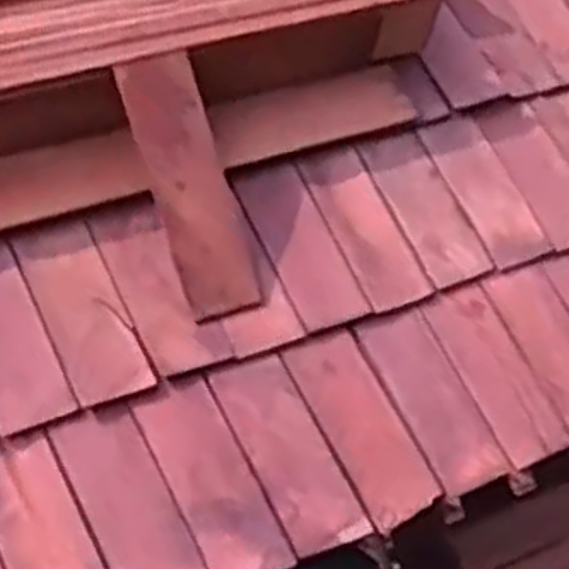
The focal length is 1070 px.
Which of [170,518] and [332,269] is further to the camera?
[332,269]

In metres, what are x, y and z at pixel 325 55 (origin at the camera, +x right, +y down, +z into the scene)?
(0.042, -0.233, 1.138)

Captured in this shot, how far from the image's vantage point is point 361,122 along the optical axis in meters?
1.15

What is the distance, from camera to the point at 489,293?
3.628ft

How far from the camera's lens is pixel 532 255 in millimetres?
1136

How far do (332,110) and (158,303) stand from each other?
292 millimetres

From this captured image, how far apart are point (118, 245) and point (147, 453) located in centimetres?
20.8

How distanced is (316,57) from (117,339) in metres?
0.37

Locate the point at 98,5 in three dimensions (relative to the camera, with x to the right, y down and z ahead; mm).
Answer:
(-176, -260, 1048)

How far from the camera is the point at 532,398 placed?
3.477 ft

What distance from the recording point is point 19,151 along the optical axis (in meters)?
1.01

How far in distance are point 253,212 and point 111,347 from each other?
0.20 m

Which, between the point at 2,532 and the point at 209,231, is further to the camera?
the point at 209,231

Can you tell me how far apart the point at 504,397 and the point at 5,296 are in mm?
488

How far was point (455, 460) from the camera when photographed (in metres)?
1.01

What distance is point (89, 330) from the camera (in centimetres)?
97.4

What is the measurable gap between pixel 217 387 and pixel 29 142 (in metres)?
0.28

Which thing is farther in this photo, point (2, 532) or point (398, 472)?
point (398, 472)

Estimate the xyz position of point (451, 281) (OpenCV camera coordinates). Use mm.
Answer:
(171, -2, 1101)

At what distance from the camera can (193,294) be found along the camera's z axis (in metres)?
1.01

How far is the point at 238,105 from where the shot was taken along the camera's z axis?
1.09 m
